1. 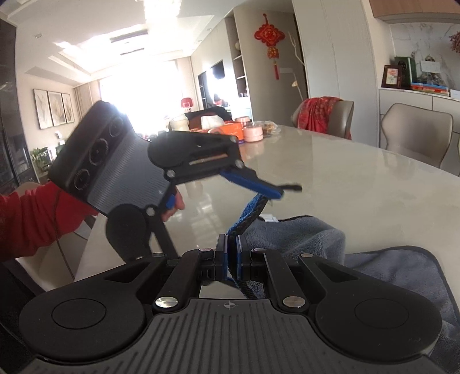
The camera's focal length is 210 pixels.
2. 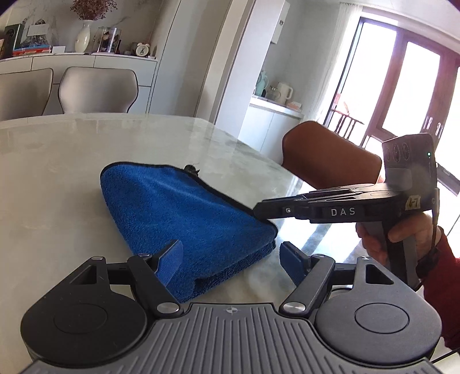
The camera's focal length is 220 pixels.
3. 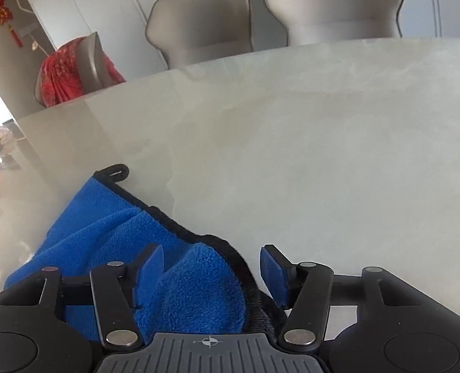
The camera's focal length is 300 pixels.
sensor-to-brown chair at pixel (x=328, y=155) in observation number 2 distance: 84 cm
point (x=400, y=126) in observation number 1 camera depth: 87 cm
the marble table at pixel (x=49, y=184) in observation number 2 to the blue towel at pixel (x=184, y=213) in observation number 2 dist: 20 cm
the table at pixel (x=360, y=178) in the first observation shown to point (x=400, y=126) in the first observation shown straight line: 81 cm
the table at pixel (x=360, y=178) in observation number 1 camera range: 44 cm
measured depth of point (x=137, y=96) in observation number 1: 450 cm
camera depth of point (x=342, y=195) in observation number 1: 39 cm
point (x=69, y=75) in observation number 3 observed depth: 107 cm
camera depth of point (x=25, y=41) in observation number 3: 235 cm
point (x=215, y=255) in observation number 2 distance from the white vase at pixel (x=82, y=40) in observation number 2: 152 cm
